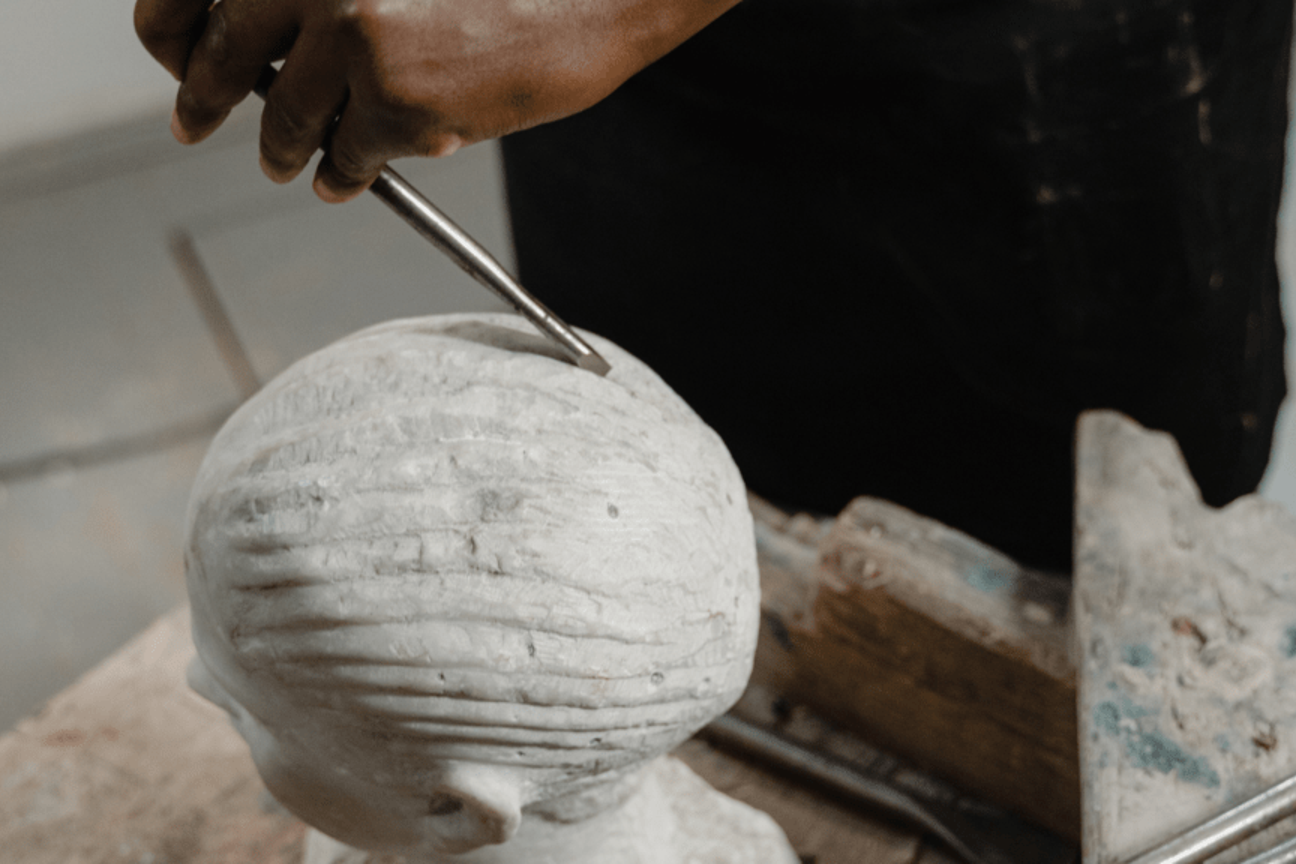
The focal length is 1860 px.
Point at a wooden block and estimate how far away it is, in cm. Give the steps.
Location: (926, 653)
Edge pixels: (755, 504), (1077, 765)
Span in pixels = √((1077 - 755)² + (765 - 504)²) = 414 px
Real span ≈ 14.8 cm
Distance from the camera = focal length · real span / span in pixels = 1860 · 14.8 / 414 = 66.5 cm
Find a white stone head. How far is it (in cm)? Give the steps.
Location: (464, 582)
Edge pixels: (192, 611), (755, 555)
Span in pixels = √((755 - 192)² + (611 - 555)²) = 566 px
Real span ≈ 16.0 cm
Distance from the camera = focal length · real span / span in pixels = 1860 · 16.0 / 566 = 52.6 cm
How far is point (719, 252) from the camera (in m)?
0.799
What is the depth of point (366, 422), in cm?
52.7
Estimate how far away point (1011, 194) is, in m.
0.698
